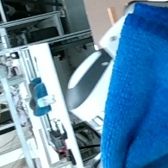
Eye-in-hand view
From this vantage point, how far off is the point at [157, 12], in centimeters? 14.2 cm
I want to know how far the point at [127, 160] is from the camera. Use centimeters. 14.7 cm
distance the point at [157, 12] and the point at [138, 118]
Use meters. 0.047 m
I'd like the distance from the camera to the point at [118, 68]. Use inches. 5.7 in
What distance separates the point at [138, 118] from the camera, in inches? 5.8 in
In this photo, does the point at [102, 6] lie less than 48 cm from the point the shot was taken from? no
